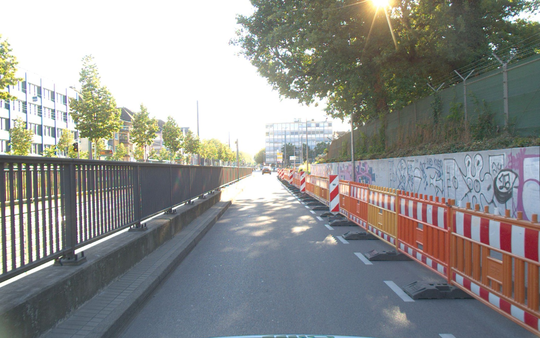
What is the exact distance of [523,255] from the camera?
414 cm

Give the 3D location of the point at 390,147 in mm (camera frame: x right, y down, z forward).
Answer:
(6003, -943, 23532)

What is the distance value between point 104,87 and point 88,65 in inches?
51.9

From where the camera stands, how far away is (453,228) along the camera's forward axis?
554 cm

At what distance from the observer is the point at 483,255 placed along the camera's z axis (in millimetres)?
4849

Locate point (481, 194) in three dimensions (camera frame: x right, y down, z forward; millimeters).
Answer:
(4747, 608, 10423)

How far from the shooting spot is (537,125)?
35.9 feet

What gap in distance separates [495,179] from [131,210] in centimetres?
758

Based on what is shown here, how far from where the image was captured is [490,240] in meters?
4.68

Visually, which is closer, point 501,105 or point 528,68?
point 528,68

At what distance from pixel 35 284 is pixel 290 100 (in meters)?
31.2

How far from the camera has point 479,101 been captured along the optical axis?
45.5ft

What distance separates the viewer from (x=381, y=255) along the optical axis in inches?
296

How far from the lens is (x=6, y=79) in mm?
13736

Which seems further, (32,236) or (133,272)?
(133,272)

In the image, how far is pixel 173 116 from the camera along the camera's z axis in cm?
4326

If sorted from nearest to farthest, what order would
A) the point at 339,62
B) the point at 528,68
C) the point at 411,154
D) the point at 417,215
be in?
the point at 417,215 → the point at 528,68 → the point at 411,154 → the point at 339,62

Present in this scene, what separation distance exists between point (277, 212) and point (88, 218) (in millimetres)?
10668

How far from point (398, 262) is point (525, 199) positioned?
3158 millimetres

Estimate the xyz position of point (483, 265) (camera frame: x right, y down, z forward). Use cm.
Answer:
(222, 100, 482)

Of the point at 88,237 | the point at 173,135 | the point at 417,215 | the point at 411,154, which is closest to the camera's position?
the point at 88,237

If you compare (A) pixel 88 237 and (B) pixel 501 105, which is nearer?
(A) pixel 88 237

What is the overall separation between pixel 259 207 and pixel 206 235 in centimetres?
717
